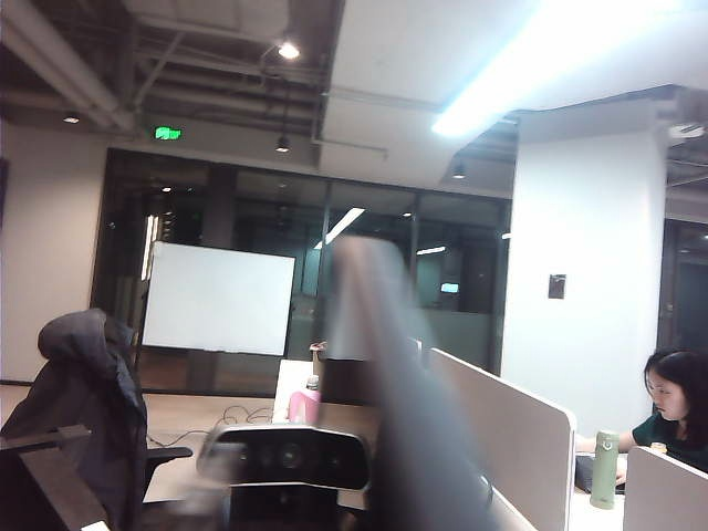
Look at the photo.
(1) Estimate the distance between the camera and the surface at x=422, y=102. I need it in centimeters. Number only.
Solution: 398
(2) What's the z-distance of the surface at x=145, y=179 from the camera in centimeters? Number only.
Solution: 512
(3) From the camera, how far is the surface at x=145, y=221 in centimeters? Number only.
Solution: 505
